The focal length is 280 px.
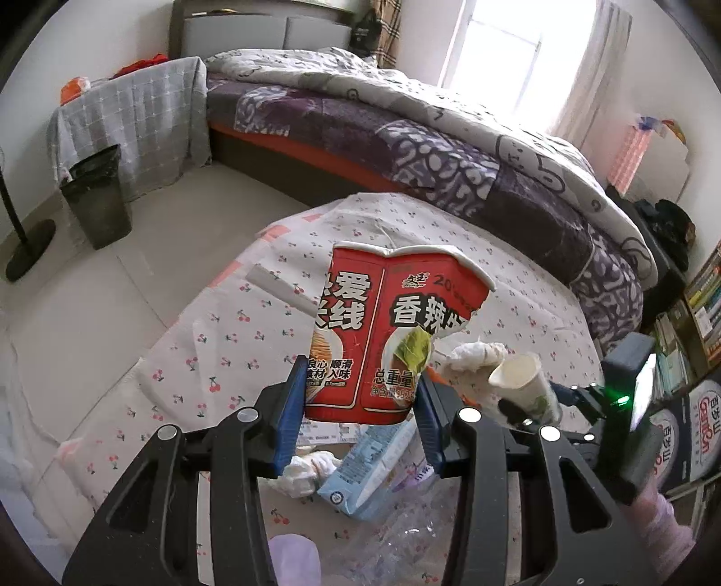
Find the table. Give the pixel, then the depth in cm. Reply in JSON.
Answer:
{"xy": [180, 360], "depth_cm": 24.5}

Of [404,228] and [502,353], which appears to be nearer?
[502,353]

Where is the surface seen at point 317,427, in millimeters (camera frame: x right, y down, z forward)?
(-38, 117, 226)

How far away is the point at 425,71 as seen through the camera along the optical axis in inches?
74.57

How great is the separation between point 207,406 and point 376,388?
0.214m

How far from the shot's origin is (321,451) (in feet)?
0.692

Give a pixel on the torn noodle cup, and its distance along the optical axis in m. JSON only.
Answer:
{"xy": [387, 333], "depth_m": 0.108}

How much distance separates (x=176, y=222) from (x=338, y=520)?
0.926 m

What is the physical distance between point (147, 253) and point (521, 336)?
94.1 cm

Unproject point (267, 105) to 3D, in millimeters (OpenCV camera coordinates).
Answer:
(-292, -597, 689)

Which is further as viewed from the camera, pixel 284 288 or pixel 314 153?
pixel 314 153

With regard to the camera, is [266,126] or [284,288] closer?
[284,288]

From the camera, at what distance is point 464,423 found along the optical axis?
7.2 cm

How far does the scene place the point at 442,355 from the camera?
315 millimetres

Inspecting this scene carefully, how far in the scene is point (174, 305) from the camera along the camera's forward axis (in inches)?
22.59

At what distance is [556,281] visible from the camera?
472 millimetres

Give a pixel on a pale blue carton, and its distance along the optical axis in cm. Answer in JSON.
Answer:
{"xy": [365, 478], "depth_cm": 17.1}

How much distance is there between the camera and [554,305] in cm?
40.8

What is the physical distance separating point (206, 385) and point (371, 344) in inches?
8.63

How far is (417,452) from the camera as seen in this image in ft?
0.712

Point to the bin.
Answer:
[97, 198]
